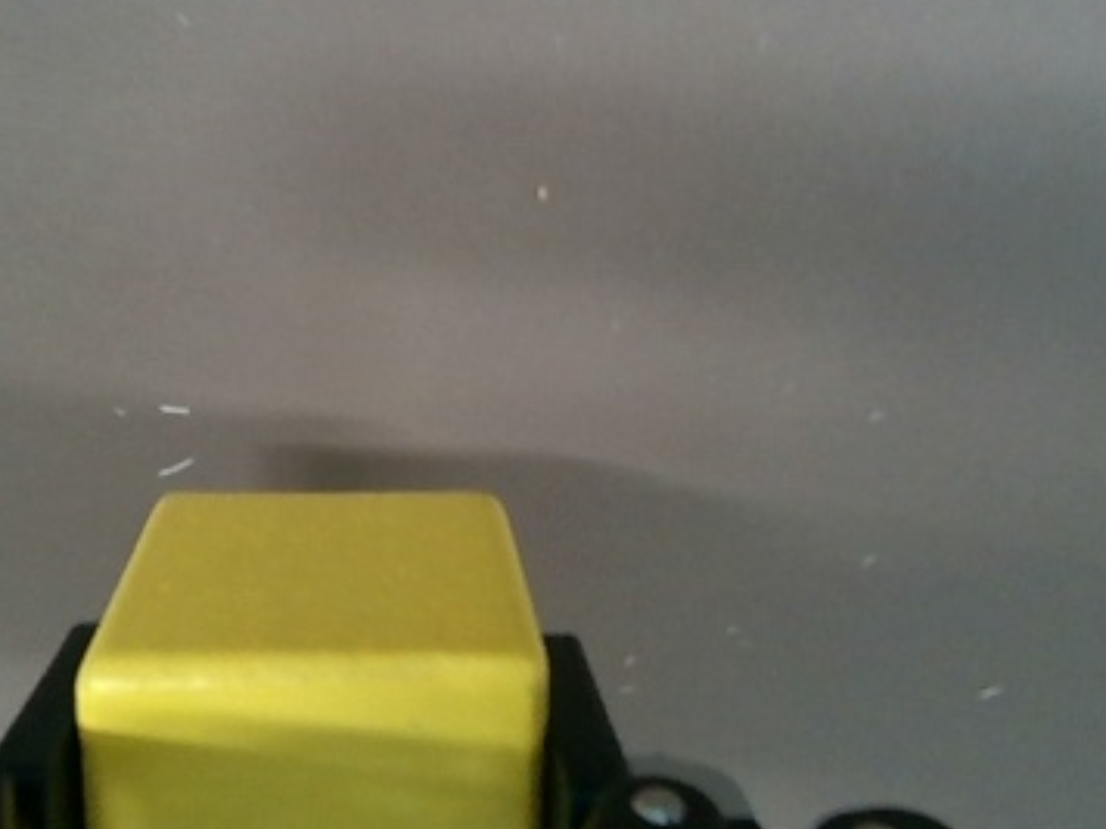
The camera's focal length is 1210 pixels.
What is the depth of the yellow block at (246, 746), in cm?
13.3
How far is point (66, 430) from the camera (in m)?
0.207
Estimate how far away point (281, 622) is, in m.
0.140
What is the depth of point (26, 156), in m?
0.193
